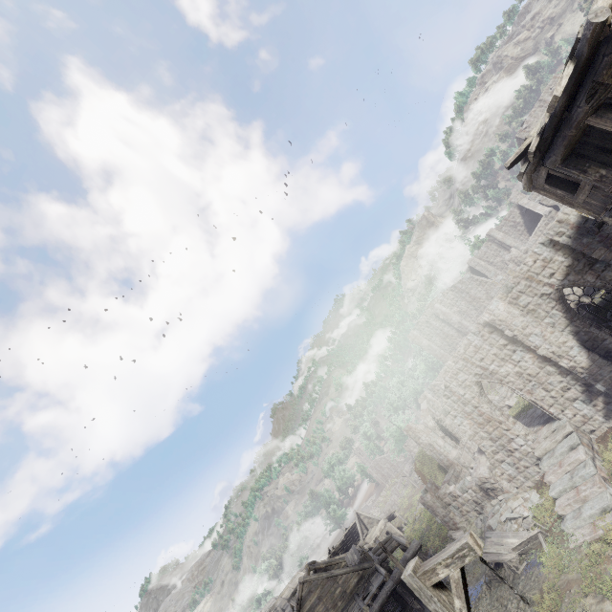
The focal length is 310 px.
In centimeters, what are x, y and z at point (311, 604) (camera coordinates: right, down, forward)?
(36, 2052, 2102)

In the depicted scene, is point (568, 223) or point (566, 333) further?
point (566, 333)

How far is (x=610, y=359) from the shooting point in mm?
14211

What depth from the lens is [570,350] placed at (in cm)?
1480

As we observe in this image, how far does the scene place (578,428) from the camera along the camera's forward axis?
51.0 feet

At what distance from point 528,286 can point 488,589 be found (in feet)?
50.3

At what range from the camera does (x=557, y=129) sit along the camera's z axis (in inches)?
366

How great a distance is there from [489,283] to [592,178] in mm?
28182

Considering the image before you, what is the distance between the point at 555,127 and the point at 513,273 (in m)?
29.2

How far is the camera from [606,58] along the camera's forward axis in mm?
5957

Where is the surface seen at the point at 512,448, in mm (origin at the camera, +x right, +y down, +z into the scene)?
(11985, 8259, 17797)

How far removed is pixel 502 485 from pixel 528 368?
24.9ft

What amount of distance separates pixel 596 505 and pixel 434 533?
56.9 ft

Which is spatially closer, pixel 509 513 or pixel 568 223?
pixel 568 223

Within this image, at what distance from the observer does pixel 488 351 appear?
688 inches

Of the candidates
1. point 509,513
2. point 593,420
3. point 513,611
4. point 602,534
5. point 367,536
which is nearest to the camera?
point 602,534

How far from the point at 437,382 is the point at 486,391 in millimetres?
9009

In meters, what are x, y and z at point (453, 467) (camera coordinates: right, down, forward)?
(12.08, 13.17, 25.02)

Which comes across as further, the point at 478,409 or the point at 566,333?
the point at 478,409

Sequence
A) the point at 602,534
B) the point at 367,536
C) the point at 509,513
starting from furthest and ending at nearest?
the point at 367,536 → the point at 509,513 → the point at 602,534

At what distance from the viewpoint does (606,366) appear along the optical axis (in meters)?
14.1

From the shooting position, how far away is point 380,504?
7419cm

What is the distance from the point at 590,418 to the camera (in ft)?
49.8
